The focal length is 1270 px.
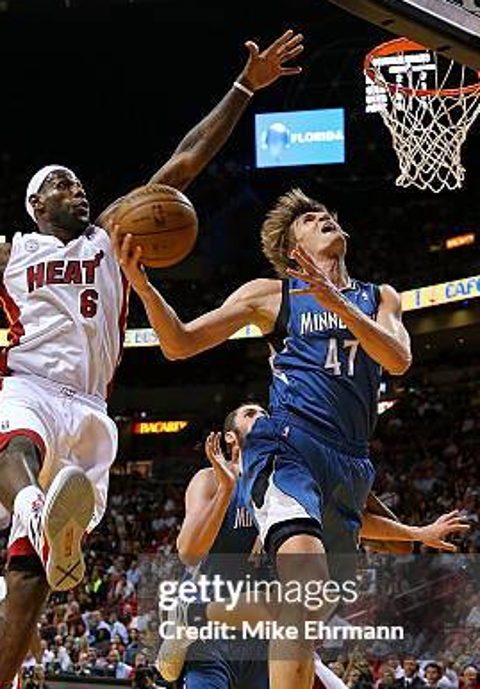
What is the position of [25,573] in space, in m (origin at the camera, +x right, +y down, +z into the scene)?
(-0.71, 0.76, 4.15)

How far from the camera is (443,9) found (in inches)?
225

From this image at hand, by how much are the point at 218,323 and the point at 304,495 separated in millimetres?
769

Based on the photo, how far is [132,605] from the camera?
20.0 metres

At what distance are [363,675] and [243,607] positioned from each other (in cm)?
835

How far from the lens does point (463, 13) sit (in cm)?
581

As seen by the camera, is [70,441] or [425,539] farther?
[425,539]

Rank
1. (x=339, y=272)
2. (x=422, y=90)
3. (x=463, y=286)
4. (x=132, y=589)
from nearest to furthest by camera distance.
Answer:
(x=339, y=272) < (x=422, y=90) < (x=132, y=589) < (x=463, y=286)

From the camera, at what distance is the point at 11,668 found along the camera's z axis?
4.08 m

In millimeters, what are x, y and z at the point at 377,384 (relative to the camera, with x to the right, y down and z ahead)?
(545, 160, 5044)

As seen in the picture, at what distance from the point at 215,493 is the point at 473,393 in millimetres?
21559

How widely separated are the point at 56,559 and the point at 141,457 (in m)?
27.2

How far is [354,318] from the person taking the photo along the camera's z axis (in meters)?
4.59

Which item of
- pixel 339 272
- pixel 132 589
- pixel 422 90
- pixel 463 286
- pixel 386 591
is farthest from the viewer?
pixel 463 286

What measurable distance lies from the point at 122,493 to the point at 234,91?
2425cm

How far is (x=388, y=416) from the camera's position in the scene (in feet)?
89.9

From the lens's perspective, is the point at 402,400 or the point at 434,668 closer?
the point at 434,668

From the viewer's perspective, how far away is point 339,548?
16.6 feet

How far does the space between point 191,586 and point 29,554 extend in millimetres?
1241

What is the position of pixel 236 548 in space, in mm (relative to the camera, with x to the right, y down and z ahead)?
(-15, 896, 5526)

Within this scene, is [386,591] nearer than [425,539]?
No

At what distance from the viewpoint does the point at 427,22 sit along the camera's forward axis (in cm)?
564

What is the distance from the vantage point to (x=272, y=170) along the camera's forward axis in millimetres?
31017
